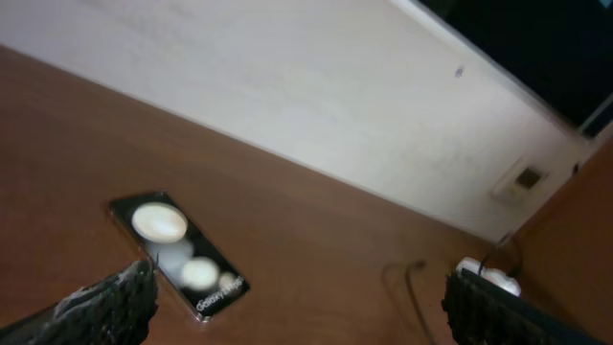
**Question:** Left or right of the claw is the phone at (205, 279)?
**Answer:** Left.

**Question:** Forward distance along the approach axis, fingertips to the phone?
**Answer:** 0.158 m.

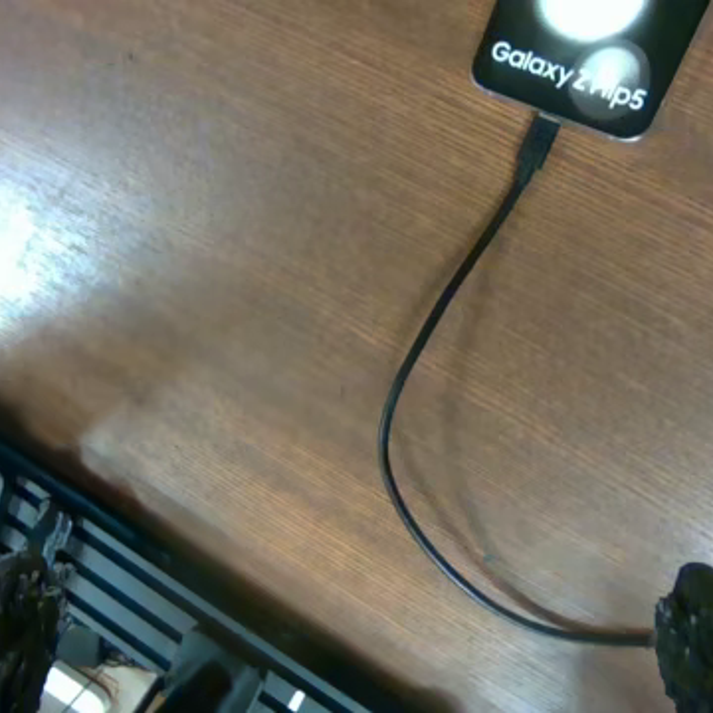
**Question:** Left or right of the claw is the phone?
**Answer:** Right.

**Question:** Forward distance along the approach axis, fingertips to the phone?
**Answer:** 0.188 m.

